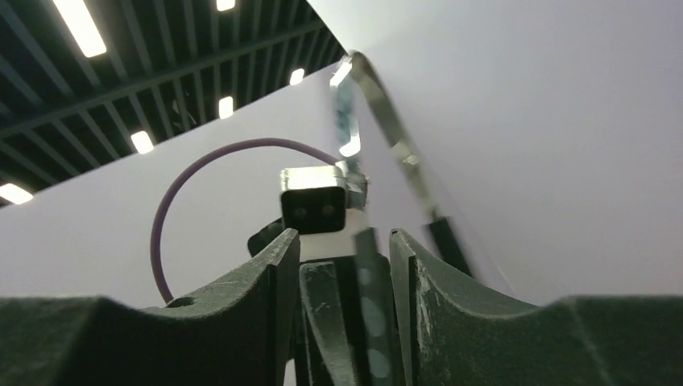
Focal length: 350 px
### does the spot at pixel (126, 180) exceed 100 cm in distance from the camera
no

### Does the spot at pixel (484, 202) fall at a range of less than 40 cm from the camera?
no

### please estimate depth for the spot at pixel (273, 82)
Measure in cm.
approximately 385.8 cm

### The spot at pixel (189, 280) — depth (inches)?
approximately 29.0 in

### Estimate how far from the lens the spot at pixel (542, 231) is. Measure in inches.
approximately 30.3 in

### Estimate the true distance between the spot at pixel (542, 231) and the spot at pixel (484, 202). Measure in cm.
approximately 15.3 cm

